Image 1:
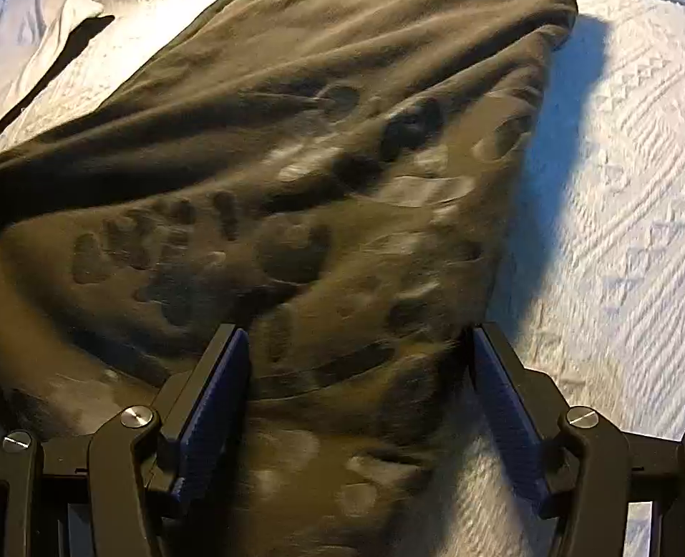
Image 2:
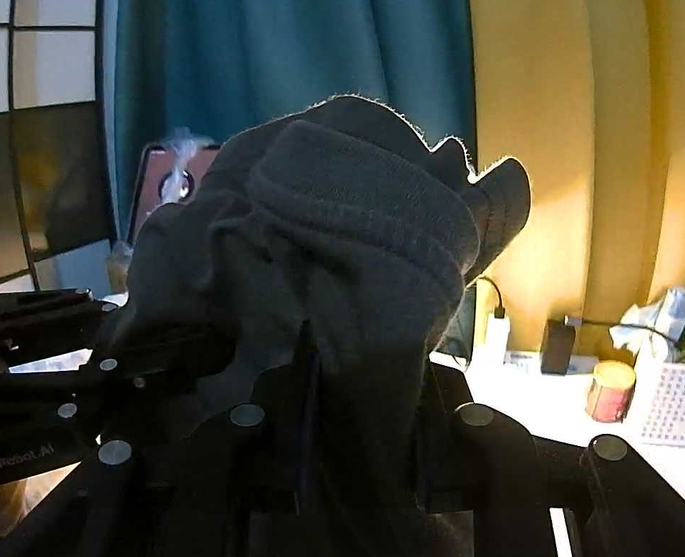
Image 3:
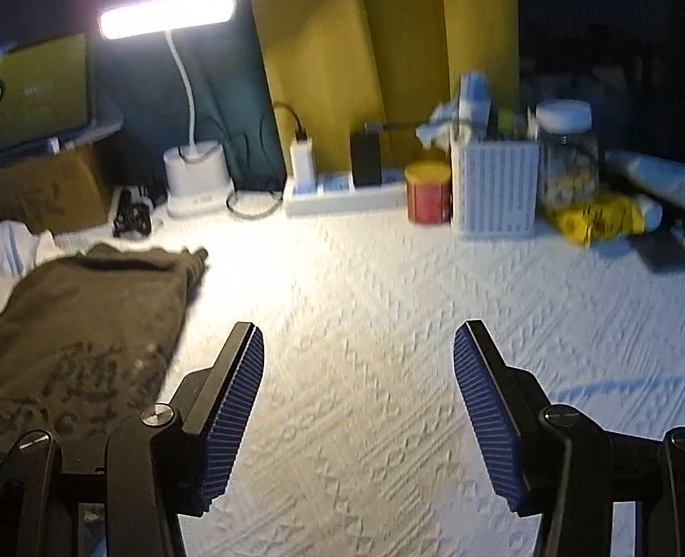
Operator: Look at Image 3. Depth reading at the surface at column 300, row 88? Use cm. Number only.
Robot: 53.2
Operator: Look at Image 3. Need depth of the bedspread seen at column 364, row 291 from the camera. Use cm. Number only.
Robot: 44.0
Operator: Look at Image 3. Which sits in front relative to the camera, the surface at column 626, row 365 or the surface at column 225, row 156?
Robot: surface at column 626, row 365
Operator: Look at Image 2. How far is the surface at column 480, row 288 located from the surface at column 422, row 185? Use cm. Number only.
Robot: 49.8
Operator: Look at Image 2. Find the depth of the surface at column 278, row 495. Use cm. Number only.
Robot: 7.0
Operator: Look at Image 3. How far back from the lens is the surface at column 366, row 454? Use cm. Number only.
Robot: 29.3
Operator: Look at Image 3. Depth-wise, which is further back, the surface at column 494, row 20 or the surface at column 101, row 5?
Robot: surface at column 101, row 5
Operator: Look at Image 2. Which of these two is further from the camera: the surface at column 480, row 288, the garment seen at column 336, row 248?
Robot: surface at column 480, row 288
